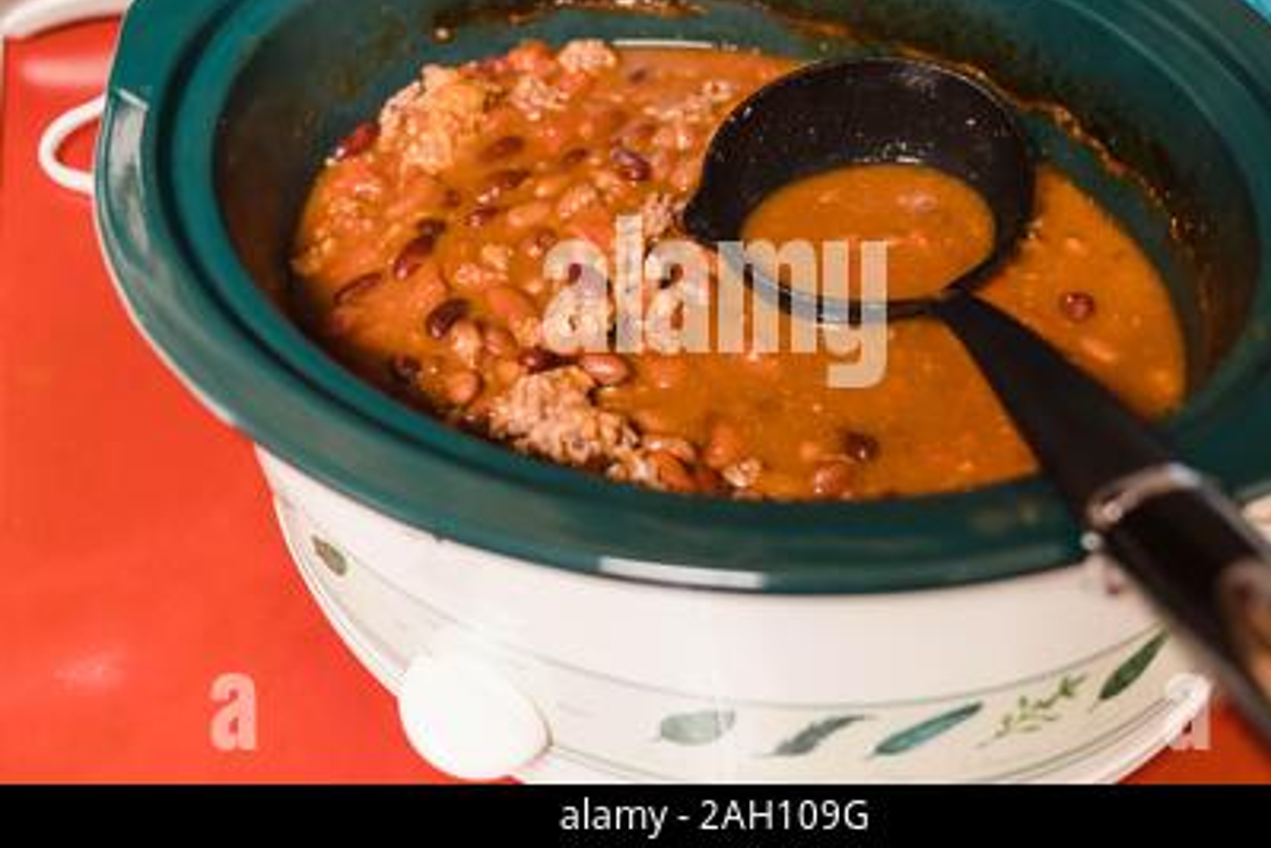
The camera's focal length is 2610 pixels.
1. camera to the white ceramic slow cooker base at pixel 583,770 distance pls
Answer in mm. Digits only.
721
